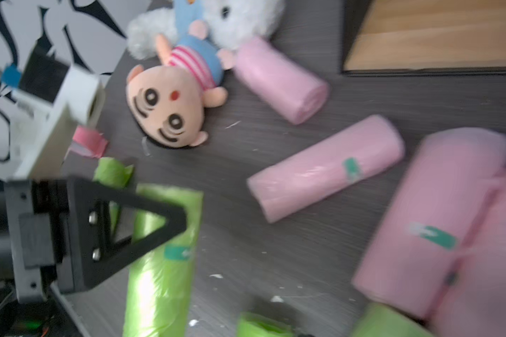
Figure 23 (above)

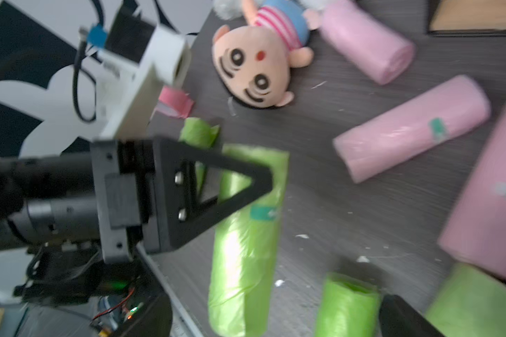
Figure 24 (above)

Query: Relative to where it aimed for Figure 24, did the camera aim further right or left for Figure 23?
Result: right
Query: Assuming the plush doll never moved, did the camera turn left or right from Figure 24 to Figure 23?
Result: right
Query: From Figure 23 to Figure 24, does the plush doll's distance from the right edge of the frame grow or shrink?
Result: shrink
